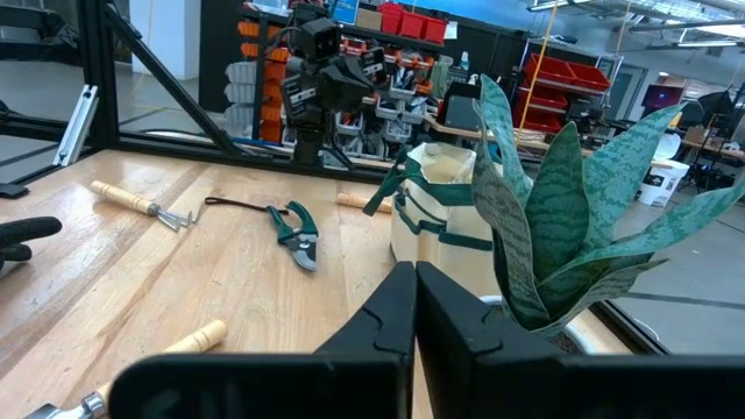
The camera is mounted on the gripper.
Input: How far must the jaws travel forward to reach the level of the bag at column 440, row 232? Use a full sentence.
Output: Along the tool axis, the bag sits beyond the tool tip by 22.5 centimeters.
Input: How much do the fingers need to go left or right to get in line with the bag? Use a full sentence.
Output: The lateral move that lines the hand up with the bag is 5.0 centimeters to the right.
